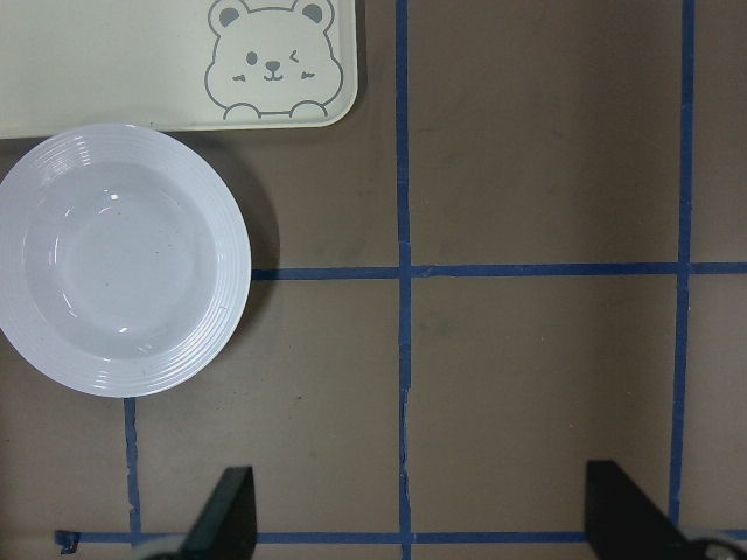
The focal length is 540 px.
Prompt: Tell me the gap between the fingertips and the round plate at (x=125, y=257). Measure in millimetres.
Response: 391

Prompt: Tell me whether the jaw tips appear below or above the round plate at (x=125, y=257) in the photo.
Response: below

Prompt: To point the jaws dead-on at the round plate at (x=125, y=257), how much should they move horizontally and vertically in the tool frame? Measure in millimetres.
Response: left by 229, then up by 43

